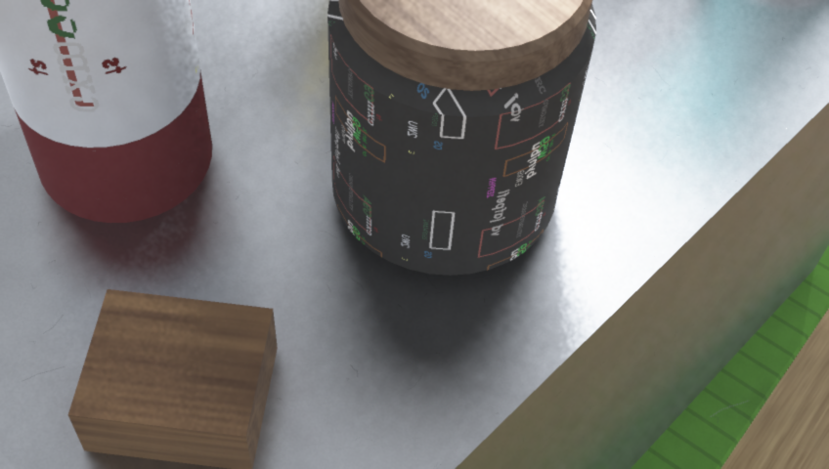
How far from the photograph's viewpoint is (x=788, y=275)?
658 mm

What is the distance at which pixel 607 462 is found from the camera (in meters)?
0.573

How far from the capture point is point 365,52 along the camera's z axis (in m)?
0.317

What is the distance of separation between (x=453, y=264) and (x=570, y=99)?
0.071 metres

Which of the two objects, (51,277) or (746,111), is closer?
(51,277)

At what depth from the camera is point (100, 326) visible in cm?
33.9

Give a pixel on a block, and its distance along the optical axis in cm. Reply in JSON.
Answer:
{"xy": [176, 380], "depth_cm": 33.0}

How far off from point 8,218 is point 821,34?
309 millimetres

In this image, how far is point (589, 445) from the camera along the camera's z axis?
0.501 metres

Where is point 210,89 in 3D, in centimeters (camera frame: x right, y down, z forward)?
(-7.4, -5.3, 42.4)

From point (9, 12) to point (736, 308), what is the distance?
0.394 metres

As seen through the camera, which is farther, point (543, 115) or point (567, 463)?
point (567, 463)

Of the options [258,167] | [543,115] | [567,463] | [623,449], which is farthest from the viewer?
[623,449]

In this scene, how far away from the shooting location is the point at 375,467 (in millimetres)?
343

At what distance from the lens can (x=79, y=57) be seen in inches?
12.74

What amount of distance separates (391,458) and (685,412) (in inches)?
14.67

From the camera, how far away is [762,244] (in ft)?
1.708

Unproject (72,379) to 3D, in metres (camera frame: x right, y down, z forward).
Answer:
(-0.104, 0.044, 0.355)
